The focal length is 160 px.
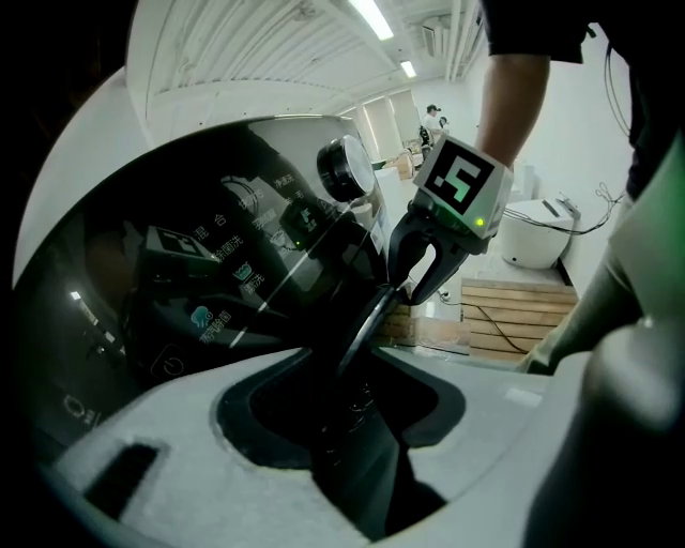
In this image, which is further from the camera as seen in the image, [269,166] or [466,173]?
[466,173]

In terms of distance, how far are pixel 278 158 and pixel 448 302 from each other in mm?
1282

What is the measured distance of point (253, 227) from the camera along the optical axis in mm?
75

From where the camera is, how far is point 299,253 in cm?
10.2

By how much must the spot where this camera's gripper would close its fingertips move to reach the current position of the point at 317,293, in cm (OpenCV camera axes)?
(-2.7, -3.6, 0.6)

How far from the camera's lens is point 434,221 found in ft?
0.556

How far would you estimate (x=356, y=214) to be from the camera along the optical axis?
16.9cm

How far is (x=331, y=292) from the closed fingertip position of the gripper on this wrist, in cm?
4.4

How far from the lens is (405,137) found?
164.60 inches

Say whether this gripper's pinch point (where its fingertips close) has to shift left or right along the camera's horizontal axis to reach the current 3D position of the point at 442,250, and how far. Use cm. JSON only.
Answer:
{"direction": "right", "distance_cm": 10.7}

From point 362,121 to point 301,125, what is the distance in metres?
6.343

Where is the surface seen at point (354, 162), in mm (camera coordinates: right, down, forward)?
(10, -103, 137)

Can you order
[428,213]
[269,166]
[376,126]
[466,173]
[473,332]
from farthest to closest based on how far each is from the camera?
[376,126] > [473,332] > [428,213] > [466,173] > [269,166]

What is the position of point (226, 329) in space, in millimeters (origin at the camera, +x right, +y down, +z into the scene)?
(-55, 27, 63)

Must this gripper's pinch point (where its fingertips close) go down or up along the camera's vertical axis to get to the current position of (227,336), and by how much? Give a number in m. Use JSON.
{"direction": "up", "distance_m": 0.022}

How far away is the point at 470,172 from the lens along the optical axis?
0.347 feet

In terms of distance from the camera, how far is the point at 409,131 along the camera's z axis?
400.5 cm

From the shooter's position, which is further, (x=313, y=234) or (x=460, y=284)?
(x=460, y=284)

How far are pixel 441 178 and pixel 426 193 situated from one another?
0.023 meters

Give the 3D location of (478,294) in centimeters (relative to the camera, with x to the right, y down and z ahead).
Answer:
(96.7, 17.5, 95.6)

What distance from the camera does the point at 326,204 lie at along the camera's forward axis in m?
0.127

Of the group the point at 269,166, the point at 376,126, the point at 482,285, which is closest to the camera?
the point at 269,166

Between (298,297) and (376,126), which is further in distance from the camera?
(376,126)

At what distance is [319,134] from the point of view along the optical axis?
12.2 cm

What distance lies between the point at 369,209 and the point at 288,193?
0.129 metres

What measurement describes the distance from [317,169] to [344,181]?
0.028 meters

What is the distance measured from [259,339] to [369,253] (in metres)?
0.150
